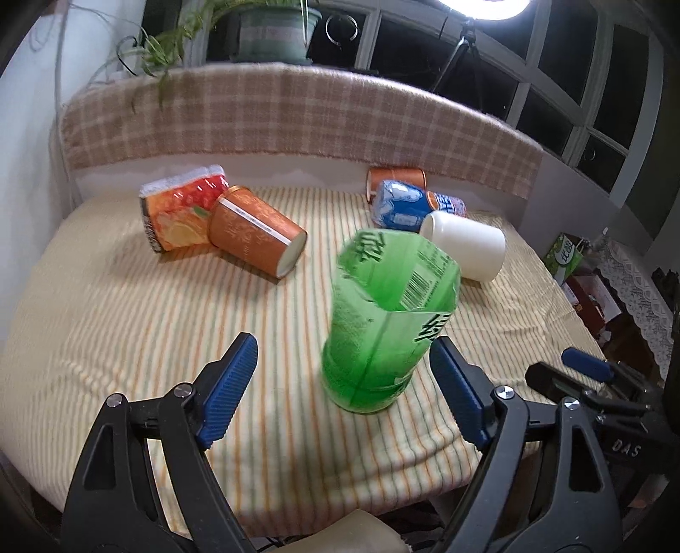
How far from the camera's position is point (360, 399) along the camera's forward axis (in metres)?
0.153

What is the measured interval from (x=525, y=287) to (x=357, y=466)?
34.5 centimetres

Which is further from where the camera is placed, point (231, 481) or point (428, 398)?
point (428, 398)

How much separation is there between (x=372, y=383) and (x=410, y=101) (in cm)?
37.4

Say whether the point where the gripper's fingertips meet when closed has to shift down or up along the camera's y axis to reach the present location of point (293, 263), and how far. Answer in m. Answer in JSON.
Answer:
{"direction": "up", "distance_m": 0.041}

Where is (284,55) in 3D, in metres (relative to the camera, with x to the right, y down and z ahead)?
(-0.091, -0.354, 0.317)

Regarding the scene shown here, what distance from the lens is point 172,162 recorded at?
0.322 metres

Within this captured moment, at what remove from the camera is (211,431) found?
6.3 cm

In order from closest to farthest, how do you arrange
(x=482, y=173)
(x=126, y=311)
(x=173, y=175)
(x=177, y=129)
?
(x=126, y=311), (x=177, y=129), (x=173, y=175), (x=482, y=173)

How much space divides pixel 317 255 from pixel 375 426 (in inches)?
7.49

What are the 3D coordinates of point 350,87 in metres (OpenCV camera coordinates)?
(0.014, -0.251, 0.297)

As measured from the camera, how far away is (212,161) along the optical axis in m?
0.338

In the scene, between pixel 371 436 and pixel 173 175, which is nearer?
pixel 371 436

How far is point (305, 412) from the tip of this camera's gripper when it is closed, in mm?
81

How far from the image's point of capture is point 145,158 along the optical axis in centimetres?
30.0

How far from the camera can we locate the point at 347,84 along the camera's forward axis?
0.293 metres

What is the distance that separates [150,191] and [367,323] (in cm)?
24.6

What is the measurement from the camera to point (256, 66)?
0.851 ft

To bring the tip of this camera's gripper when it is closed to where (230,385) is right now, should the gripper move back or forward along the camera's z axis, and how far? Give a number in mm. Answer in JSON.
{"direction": "back", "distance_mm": 47}

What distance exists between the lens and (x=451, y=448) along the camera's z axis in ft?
0.510

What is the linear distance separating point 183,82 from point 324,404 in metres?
0.412

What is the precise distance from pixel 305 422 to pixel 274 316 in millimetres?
97

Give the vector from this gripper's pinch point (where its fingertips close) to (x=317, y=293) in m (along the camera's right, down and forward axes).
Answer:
(-0.022, -0.012, 0.122)

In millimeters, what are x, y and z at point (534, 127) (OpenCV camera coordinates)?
(1193, -872, 1093)

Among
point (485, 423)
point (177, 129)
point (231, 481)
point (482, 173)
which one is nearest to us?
point (485, 423)

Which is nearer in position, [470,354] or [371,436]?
[371,436]

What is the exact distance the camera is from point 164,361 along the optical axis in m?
0.166
